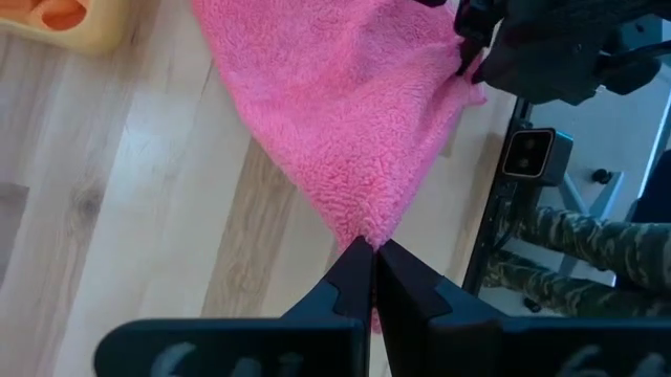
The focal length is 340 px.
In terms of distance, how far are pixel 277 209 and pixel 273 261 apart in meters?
0.043

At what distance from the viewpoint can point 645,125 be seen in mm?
1474

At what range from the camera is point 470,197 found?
0.328m

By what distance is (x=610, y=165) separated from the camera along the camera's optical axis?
1437 millimetres

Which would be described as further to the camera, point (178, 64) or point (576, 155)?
point (576, 155)

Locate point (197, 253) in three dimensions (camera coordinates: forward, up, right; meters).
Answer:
(0.264, -0.048, -0.110)

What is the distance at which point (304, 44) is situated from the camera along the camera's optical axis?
0.249 meters

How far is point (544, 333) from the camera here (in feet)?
0.114

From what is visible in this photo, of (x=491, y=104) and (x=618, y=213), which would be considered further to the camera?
(x=618, y=213)

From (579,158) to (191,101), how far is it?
1.582 m

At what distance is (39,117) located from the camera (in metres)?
0.228

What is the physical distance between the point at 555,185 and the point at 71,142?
0.377 meters

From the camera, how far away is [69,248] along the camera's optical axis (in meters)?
0.240

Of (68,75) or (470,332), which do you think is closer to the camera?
(470,332)

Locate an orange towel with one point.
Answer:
[58, 13]

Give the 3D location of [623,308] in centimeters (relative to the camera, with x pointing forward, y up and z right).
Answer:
(77.8, -27.0, 65.9)

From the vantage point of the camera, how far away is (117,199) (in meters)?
0.246

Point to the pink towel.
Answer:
[363,222]

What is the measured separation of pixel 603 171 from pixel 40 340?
1.772 meters
